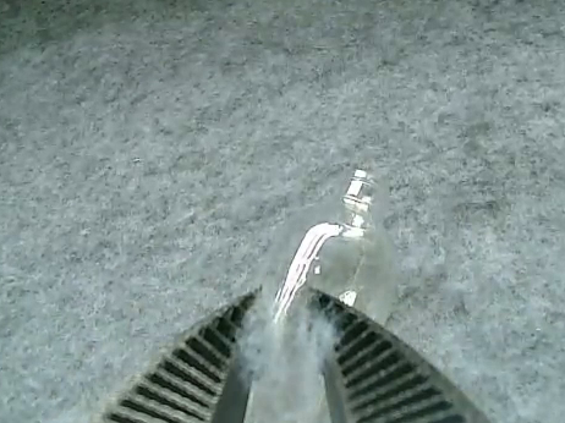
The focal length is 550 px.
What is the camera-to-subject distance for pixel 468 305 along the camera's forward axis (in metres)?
0.183

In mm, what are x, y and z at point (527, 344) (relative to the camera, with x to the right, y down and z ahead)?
(77, 42, 173)

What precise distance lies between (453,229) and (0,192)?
19.3 centimetres

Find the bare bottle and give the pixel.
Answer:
(335, 264)

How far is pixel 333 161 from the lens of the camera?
22.4cm

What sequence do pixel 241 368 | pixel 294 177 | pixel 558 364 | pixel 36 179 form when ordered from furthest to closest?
pixel 36 179, pixel 294 177, pixel 558 364, pixel 241 368

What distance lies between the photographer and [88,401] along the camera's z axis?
0.621 ft

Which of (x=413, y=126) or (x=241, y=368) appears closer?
(x=241, y=368)

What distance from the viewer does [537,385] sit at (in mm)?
166

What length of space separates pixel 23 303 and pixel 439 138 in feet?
0.573

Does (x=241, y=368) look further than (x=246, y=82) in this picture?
No

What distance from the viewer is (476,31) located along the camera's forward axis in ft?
0.815

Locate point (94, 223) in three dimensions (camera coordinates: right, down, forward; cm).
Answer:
(-7.7, 0.5, 22.9)

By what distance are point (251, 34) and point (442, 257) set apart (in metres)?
0.149

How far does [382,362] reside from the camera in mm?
106

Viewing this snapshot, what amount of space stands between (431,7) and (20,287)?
218 millimetres

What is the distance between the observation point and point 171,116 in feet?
0.833

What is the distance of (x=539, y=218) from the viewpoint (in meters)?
0.195
